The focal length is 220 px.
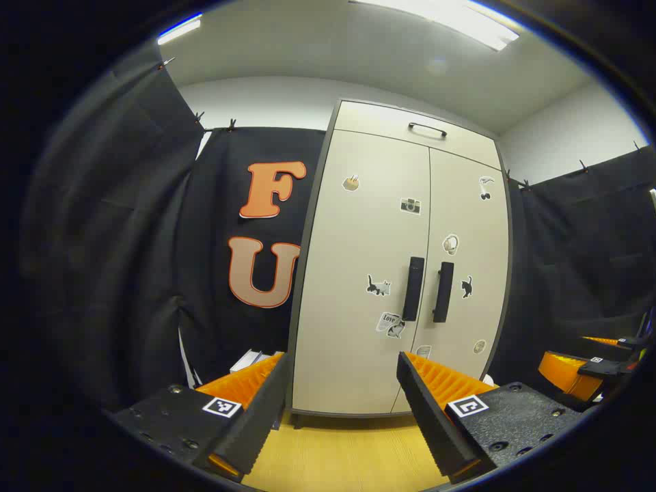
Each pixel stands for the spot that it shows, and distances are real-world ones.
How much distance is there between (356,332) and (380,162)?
448 mm

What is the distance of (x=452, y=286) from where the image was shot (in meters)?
0.428

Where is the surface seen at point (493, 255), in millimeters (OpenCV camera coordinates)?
(414, 25, 433)

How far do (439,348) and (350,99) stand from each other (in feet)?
2.713

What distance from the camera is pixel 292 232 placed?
898 millimetres

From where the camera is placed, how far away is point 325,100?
105.2 centimetres

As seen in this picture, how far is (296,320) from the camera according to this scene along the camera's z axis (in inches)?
16.79

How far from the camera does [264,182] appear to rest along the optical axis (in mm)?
938

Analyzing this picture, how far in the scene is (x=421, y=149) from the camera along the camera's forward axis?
1.612 feet

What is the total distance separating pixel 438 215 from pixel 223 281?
0.880 m

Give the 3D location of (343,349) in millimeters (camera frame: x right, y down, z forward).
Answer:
(29, 252, 419)

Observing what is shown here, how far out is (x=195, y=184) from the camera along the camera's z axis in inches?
35.25

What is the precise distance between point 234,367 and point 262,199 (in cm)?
75.9

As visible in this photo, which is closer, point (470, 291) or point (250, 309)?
point (470, 291)

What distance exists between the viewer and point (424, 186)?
47.1cm

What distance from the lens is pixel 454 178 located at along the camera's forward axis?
0.473 metres

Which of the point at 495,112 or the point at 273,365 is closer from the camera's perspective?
the point at 273,365

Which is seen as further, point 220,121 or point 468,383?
point 220,121

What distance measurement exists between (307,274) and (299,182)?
634mm

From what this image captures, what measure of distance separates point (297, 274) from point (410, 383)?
14.09 inches

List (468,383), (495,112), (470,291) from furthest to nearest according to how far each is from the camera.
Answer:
(495,112) → (470,291) → (468,383)

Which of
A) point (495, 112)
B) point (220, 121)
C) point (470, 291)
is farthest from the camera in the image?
point (495, 112)

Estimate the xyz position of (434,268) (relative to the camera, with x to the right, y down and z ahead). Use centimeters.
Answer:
(23.3, 5.5, 43.8)
